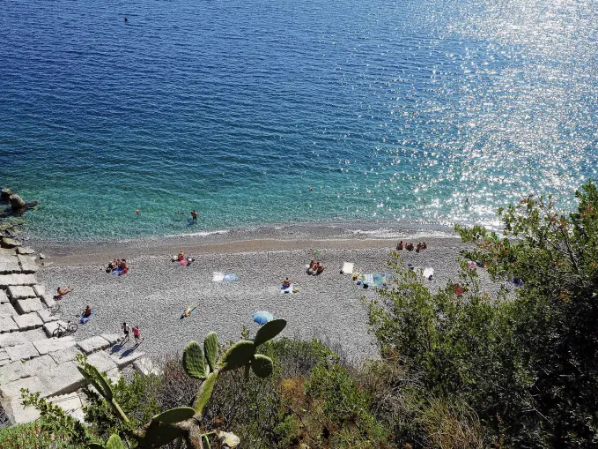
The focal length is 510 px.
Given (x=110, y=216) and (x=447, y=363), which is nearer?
(x=447, y=363)

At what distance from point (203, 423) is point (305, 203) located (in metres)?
26.2

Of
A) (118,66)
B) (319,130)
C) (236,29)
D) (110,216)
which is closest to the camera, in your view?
(110,216)

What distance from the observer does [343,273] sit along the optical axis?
28.6 metres

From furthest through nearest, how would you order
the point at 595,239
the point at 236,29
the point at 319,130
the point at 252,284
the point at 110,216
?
the point at 236,29 > the point at 319,130 > the point at 110,216 > the point at 252,284 > the point at 595,239

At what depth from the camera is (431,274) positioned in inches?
1122

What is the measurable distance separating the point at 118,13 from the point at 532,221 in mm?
74512

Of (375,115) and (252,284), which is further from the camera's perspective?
(375,115)

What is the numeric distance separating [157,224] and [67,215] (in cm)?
606

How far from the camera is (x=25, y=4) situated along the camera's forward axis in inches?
2899

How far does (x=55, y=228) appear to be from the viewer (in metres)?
32.4

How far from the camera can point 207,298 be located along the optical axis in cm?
2604

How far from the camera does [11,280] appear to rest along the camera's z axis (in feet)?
81.5

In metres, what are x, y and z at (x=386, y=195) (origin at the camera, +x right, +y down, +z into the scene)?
(6.41, -2.14, 37.66)

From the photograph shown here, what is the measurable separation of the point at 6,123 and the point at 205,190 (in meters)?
20.0

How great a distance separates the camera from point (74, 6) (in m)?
74.1

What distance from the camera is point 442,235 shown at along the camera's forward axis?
112ft

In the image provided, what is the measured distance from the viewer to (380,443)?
415 inches

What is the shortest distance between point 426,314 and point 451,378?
5.00 feet

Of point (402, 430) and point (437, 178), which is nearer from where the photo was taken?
point (402, 430)

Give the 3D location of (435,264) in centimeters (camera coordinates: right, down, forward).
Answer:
(794, 231, 2988)

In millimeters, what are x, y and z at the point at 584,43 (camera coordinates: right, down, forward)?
(34236, -21673, 62007)

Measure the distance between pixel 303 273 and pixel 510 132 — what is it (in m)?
25.2
